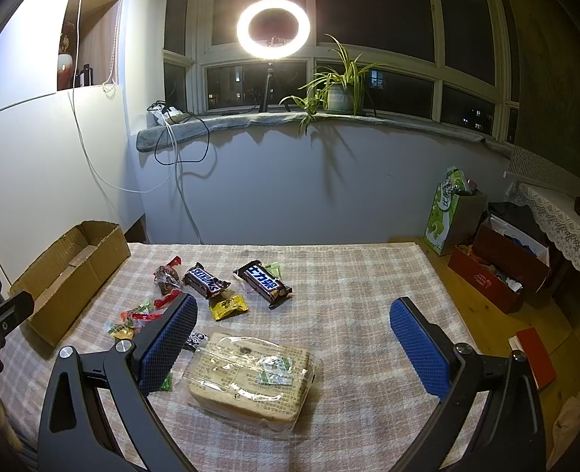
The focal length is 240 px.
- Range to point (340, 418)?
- 16.4 centimetres
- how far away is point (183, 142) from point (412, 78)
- 145.2 centimetres
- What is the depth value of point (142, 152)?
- 68.3 centimetres
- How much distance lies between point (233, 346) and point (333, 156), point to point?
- 64.3 centimetres
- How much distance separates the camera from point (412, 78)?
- 113.7 centimetres
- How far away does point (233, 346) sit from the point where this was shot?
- 21.0 centimetres
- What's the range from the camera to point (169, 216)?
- 81.7 centimetres
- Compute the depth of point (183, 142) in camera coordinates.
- 67.3 centimetres
